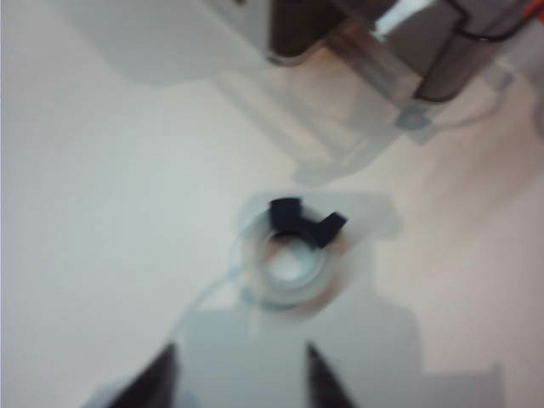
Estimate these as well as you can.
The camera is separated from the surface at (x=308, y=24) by 23.6 cm.
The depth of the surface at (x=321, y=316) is 19.2 cm.
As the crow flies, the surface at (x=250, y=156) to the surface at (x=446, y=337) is 14.0 cm.
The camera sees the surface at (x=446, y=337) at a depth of 19.1 cm.
